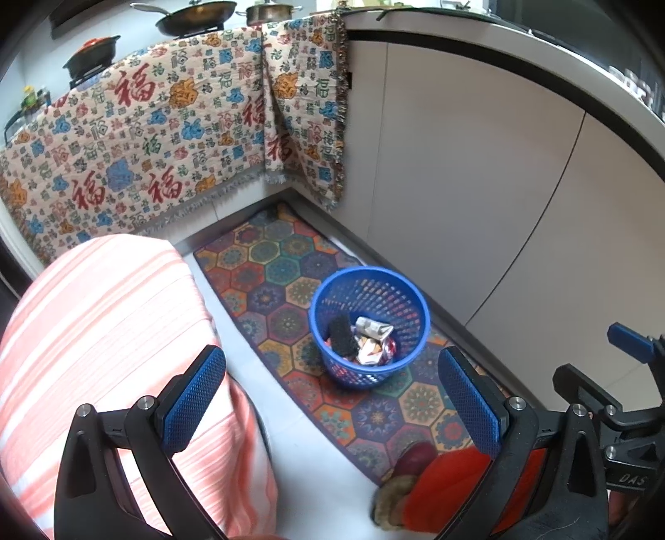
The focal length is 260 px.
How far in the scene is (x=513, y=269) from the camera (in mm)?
441

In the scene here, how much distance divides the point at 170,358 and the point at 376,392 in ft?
1.774

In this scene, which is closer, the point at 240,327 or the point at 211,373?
the point at 211,373

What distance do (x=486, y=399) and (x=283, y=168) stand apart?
3.036 feet

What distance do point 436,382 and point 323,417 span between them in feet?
1.072

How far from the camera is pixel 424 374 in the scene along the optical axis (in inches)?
25.78

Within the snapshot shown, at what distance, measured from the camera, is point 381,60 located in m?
0.411

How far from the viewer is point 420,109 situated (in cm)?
42.8

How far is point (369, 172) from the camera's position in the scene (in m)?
0.654

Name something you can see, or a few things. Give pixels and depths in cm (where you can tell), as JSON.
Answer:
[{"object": "patterned blanket", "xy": [145, 136], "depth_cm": 51.3}, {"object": "patterned floor mat", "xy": [282, 265], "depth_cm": 91.5}, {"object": "blue basket", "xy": [410, 290], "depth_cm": 55.5}, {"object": "crumpled silver wrapper", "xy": [374, 328], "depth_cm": 64.7}, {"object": "striped orange cloth", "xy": [104, 332]}]

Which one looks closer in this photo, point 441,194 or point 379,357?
point 441,194

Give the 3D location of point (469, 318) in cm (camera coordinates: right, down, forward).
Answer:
(37.7, 11.8, 61.6)

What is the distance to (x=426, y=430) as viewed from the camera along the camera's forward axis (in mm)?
551

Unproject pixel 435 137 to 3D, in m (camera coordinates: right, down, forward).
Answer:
(0.216, -0.283, 0.443)

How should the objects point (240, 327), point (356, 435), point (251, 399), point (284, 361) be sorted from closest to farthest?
point (356, 435)
point (251, 399)
point (284, 361)
point (240, 327)

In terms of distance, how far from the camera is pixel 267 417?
22.92 inches

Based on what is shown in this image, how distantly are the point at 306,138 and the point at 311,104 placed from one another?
11.1 cm

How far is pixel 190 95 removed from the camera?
20.72 inches
